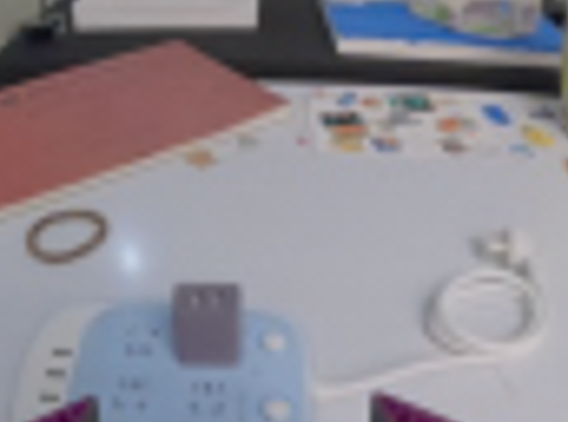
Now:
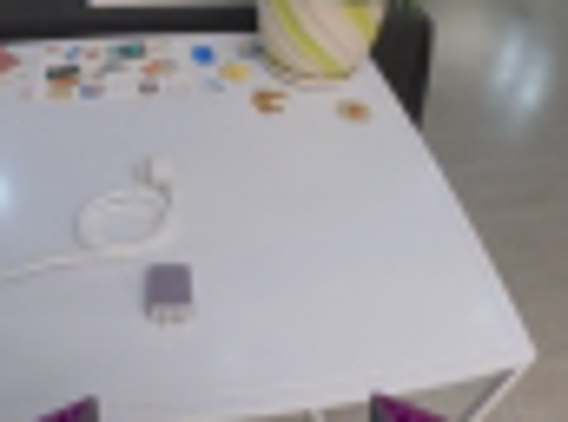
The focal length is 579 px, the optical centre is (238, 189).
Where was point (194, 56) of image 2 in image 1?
[487, 114]
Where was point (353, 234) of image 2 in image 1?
out of view
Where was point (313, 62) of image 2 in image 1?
out of view
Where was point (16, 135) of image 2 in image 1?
[303, 190]
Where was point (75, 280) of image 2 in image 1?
[444, 392]
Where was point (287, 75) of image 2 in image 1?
out of view
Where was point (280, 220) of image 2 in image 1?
out of view
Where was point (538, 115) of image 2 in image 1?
out of view
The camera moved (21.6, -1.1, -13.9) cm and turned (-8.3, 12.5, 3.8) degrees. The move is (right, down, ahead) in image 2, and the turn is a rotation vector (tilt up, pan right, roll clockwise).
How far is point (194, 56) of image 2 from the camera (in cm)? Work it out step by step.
Match in image 1: (487, 114)
Lens distortion: too large to triangulate
Estimated depth ≈ 85.1 cm
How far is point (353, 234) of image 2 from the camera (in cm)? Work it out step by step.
Match in image 1: out of view, so can't triangulate
Estimated depth ≈ 60.6 cm
